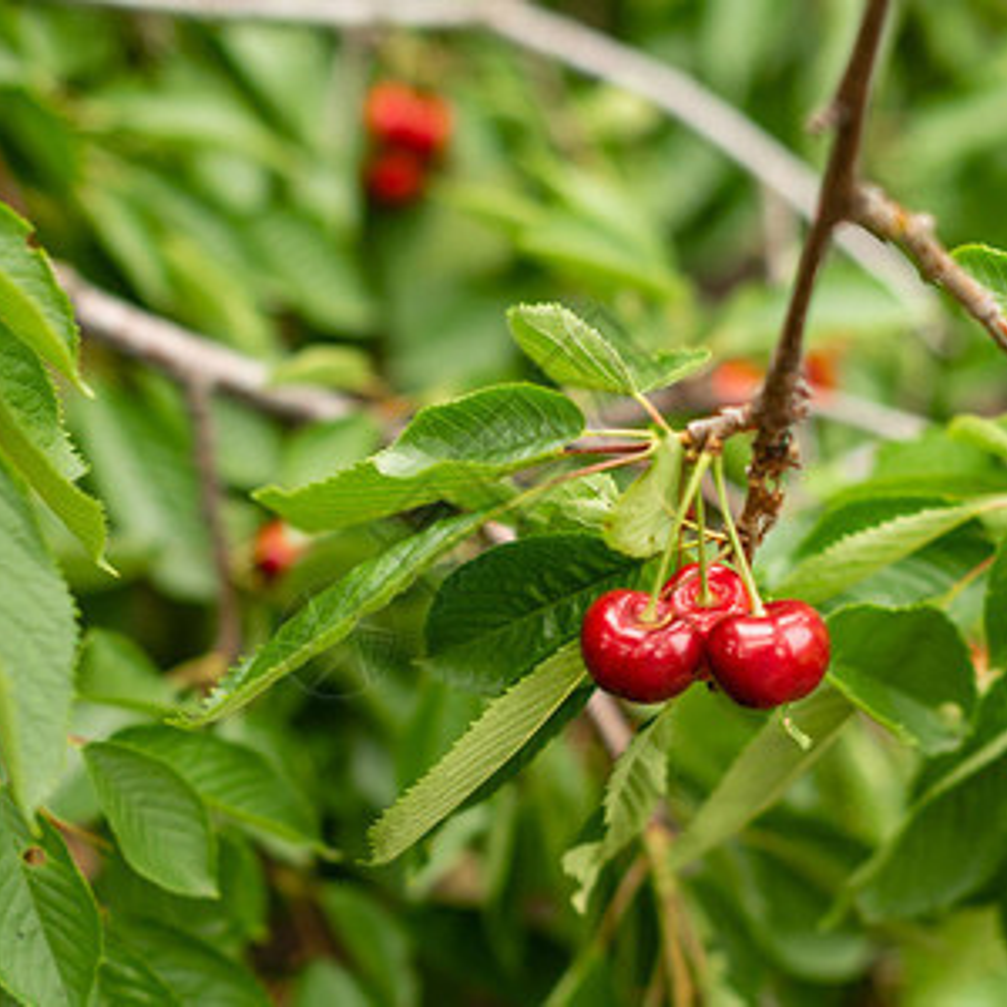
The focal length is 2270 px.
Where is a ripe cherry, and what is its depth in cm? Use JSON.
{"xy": [770, 652], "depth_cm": 42.5}
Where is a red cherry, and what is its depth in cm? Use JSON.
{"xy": [639, 646], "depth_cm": 42.2}
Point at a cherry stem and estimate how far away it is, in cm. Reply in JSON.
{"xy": [733, 538], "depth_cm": 43.6}
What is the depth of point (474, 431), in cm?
43.9
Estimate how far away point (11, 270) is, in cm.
41.6
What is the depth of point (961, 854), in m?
0.563
